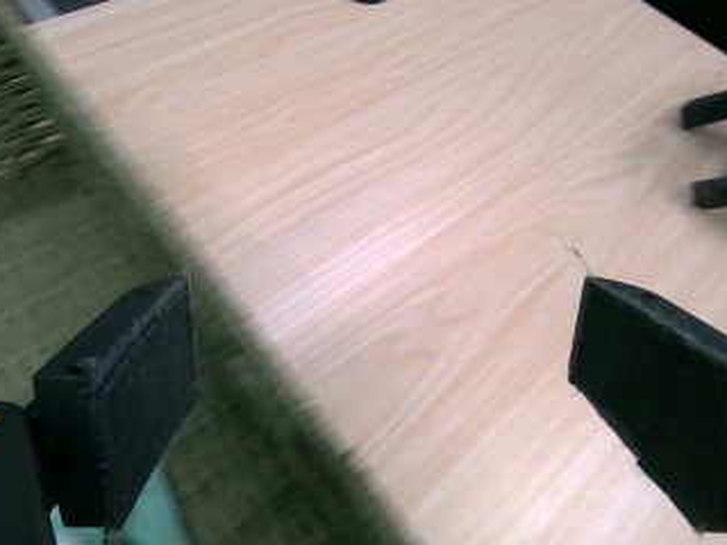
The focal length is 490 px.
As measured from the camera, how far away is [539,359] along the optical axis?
28.5 cm

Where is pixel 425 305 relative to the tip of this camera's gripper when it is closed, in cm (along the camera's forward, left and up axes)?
(17.5, -3.2, -1.2)

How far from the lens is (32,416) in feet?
0.21

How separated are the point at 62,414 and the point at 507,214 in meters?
0.31

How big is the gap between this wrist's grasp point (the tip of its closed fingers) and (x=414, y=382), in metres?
0.16

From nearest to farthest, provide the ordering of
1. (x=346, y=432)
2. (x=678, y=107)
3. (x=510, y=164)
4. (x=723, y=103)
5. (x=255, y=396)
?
(x=255, y=396) < (x=346, y=432) < (x=510, y=164) < (x=723, y=103) < (x=678, y=107)

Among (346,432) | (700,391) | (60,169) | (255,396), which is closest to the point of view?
(700,391)

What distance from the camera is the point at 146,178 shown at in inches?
11.76

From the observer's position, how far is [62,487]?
0.212 ft

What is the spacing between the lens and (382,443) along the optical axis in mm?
245

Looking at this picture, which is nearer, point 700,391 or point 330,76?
point 700,391

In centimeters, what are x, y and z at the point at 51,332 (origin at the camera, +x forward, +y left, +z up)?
(23.7, 15.6, -3.0)

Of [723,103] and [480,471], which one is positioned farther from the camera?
[723,103]

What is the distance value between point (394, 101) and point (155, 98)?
171 millimetres

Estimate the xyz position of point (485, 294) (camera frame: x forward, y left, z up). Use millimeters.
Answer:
(300, -73, -13)

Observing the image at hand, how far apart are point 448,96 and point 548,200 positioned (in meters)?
0.11

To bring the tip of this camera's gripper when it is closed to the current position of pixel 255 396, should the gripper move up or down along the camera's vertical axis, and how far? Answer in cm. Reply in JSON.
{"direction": "down", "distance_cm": 4.2}

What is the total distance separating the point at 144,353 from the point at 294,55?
35.4 centimetres

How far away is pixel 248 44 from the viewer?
0.38 metres

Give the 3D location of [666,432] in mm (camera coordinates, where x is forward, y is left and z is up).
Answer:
(76, -46, -24)

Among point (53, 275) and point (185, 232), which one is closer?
point (53, 275)

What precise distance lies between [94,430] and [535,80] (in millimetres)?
433

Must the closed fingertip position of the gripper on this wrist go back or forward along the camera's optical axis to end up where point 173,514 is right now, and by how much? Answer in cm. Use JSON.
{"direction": "forward", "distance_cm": 9.2}

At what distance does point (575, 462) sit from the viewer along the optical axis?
25.9 centimetres

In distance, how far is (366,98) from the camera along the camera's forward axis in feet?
1.20

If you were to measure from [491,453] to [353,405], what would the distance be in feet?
0.24

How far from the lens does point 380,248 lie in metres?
0.30
